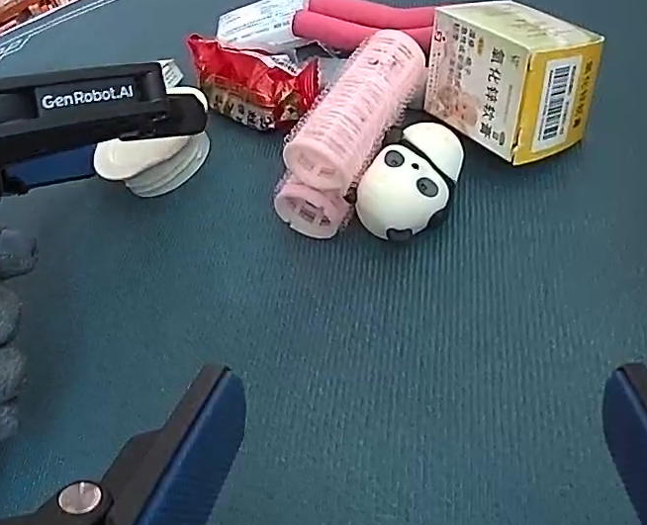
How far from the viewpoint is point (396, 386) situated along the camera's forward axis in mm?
186

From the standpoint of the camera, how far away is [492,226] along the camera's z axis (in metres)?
0.212

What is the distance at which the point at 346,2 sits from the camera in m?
0.301

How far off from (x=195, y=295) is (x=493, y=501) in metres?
0.142

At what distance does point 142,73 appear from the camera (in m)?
0.200

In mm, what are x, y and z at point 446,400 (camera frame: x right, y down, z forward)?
(36, 42, 176)

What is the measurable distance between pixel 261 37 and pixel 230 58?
0.039m

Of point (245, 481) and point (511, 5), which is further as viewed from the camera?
point (511, 5)

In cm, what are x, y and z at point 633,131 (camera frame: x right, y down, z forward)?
(12.2, -5.1, 21.5)

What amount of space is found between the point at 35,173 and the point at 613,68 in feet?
0.922

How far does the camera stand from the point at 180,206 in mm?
283

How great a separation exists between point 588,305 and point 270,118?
16.9 centimetres

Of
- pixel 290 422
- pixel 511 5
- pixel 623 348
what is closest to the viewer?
pixel 623 348

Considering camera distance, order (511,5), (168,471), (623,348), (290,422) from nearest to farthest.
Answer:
(168,471) → (623,348) → (290,422) → (511,5)

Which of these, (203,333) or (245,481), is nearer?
(245,481)

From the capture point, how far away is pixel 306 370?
201mm

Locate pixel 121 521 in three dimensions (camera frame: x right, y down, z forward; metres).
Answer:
(-0.029, 0.035, 0.075)

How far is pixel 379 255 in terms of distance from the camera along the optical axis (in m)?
0.222

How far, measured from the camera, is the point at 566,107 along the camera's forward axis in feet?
0.665

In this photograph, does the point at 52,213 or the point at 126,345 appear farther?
the point at 52,213

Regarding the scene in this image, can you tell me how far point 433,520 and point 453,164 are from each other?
0.125 meters

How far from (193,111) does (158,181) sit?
43mm

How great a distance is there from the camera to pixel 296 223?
0.235m
